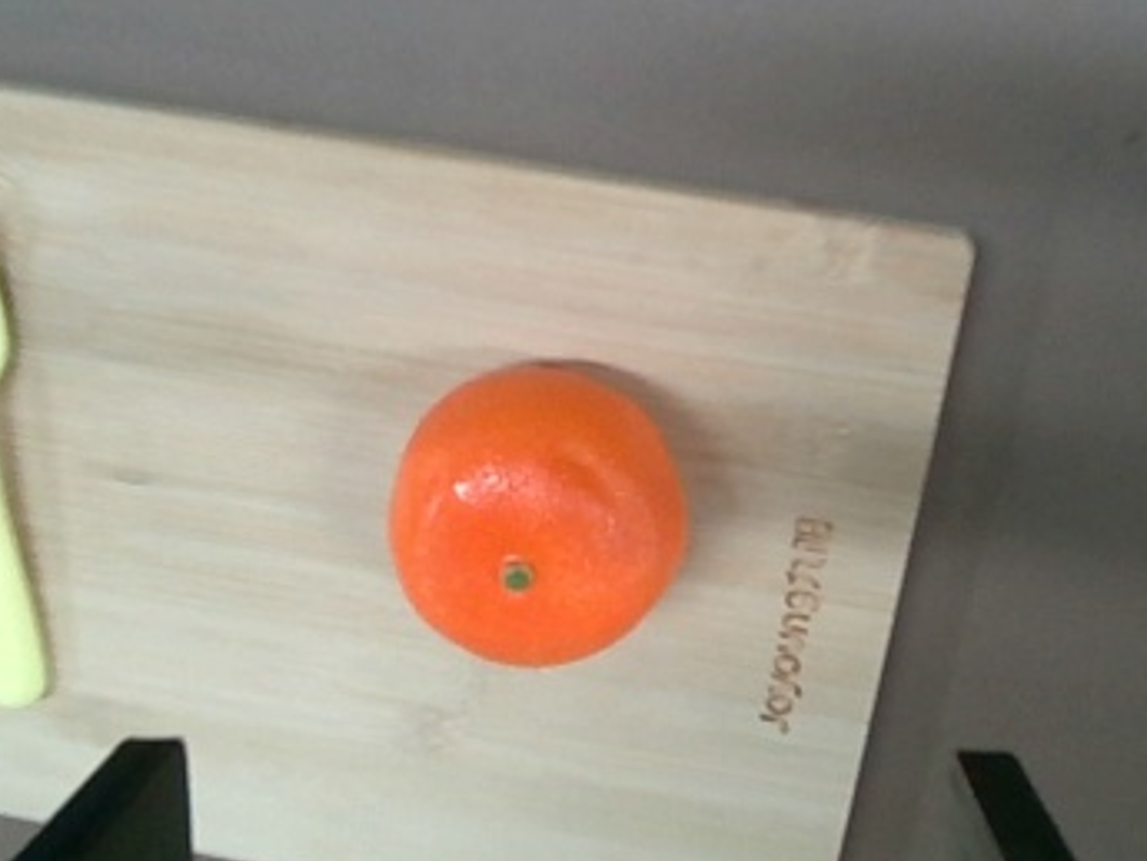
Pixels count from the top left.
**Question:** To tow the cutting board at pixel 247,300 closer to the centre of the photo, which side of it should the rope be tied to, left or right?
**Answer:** Right.

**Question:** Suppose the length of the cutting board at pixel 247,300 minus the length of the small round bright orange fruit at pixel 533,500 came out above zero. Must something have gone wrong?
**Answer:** No.

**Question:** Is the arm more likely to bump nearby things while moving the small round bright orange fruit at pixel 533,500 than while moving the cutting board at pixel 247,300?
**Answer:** No.

